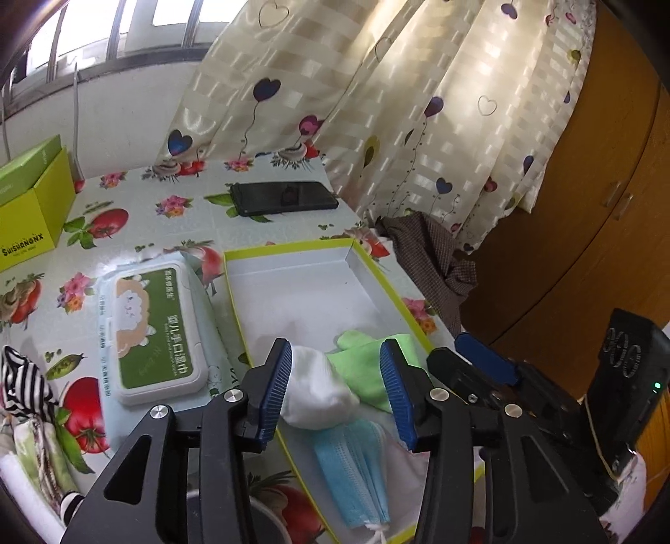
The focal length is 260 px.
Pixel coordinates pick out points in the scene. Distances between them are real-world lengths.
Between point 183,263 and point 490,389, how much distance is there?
21.5 centimetres

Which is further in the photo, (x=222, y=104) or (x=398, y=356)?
(x=222, y=104)

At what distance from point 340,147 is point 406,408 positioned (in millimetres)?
523

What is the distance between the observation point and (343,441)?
14.6cm

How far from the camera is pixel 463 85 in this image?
1.375 ft

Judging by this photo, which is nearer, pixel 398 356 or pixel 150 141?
pixel 398 356

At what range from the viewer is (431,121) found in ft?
1.674

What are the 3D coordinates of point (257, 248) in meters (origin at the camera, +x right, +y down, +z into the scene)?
(-0.074, -0.032, 0.244)

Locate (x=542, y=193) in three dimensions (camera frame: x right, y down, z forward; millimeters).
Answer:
(674, -280, 585)

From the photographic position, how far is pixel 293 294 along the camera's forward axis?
10.22 inches

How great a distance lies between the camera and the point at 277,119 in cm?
36.6

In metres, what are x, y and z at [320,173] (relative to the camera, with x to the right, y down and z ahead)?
(-0.024, -0.200, 0.447)

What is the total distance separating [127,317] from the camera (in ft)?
0.403

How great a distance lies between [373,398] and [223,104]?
1.441 feet

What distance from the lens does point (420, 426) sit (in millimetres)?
68

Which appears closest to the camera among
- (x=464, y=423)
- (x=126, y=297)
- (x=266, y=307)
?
(x=464, y=423)

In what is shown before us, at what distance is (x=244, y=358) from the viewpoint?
0.200 metres

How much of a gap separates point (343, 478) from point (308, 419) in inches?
1.97

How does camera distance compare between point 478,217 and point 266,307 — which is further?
point 478,217

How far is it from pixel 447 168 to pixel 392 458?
65.9 cm

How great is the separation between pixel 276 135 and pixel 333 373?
417 millimetres

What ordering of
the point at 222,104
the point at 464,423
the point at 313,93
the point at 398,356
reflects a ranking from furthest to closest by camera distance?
the point at 313,93 → the point at 222,104 → the point at 398,356 → the point at 464,423

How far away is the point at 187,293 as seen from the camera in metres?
0.151
